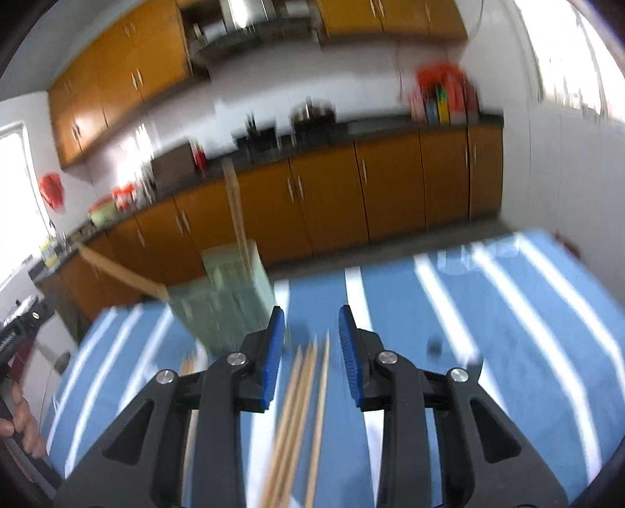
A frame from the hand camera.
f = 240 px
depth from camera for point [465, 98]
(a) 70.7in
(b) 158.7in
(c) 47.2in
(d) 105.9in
c
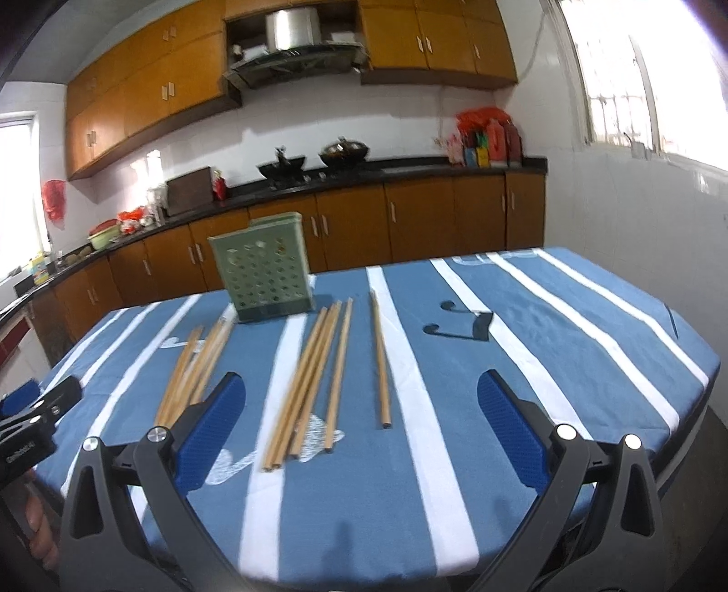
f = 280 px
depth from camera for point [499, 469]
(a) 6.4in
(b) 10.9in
a
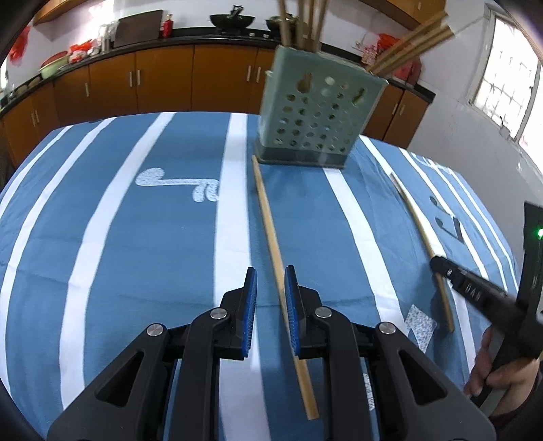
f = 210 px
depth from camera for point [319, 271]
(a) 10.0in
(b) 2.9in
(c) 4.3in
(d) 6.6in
d
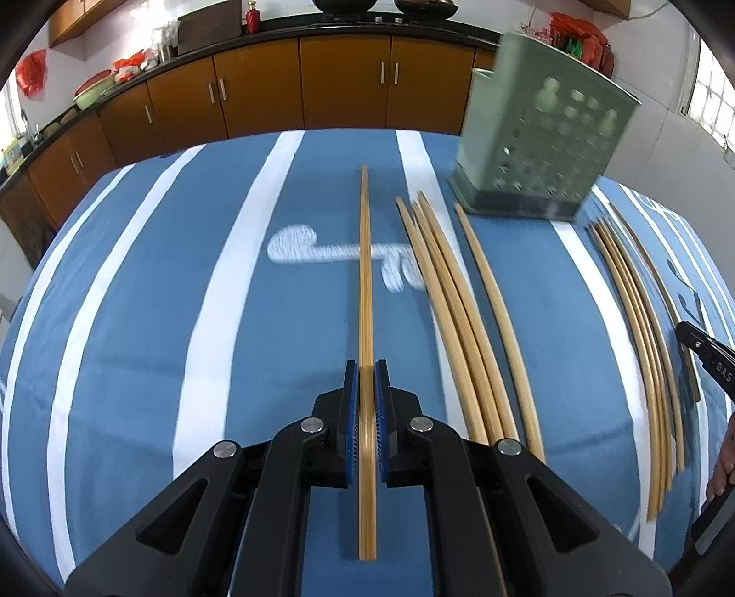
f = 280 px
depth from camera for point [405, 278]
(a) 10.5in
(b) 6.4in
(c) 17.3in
b
